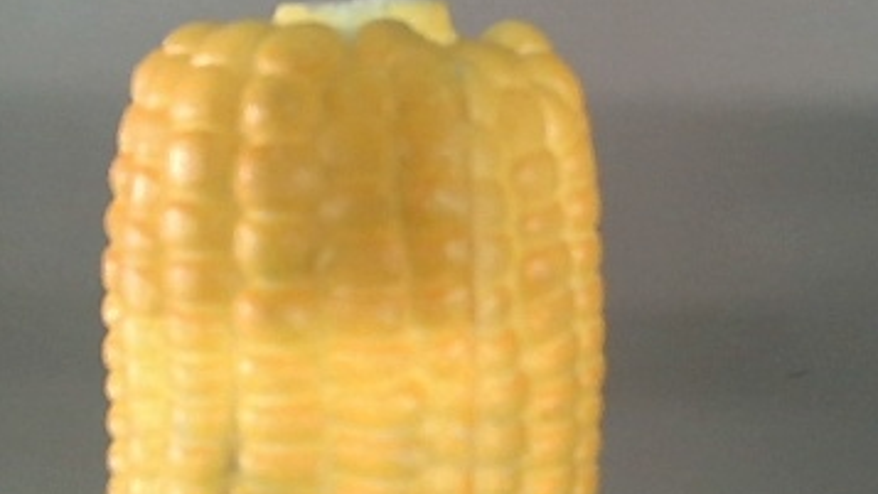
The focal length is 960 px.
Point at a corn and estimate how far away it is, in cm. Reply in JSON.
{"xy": [352, 291], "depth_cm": 8.8}
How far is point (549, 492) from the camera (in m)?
0.096
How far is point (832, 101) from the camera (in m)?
0.309
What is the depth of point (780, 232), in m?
0.317
